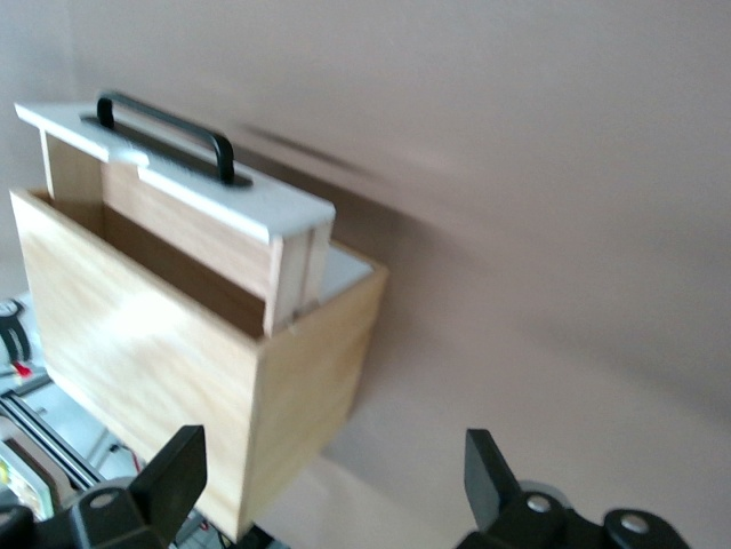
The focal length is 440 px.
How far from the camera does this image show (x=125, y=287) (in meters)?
0.40

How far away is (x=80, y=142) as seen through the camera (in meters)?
0.38

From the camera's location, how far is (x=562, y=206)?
1.214ft

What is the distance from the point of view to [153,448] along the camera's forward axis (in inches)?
19.14

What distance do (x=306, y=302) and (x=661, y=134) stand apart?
0.30m

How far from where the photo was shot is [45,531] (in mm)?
102

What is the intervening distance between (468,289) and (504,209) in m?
0.09

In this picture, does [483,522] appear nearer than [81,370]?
Yes

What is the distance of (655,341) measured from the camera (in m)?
0.37

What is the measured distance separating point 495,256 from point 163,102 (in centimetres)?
47.6

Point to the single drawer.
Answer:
(195,217)

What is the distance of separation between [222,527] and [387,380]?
0.785 ft

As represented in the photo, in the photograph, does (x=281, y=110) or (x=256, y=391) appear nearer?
(x=256, y=391)

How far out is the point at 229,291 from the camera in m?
0.45

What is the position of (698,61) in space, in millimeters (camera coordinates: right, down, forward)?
(221, -144, 294)

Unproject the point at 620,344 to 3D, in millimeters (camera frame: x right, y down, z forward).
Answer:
(221, 60, 384)

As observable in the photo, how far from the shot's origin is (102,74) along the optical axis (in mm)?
632

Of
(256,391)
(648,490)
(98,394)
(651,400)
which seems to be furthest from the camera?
(98,394)
